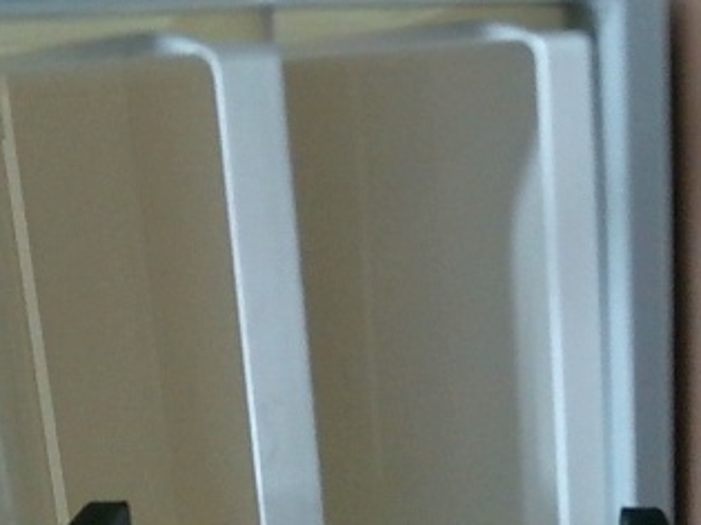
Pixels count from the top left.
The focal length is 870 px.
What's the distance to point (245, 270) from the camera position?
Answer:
16.3 cm
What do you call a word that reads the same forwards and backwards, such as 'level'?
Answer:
A word that reads the same in both directions is called a palindrome.
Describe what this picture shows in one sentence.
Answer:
A slightly blurry close-up shows pale, open box-like compartments with rounded corners side by side within a grey frame, with two dark tips at the bottom edge.
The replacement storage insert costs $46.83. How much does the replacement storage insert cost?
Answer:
The replacement storage insert costs $46.83.
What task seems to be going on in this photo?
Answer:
It isn't clear, but the gripper seems to be positioned in front of some open compartments.
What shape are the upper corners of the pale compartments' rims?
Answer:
Rounded
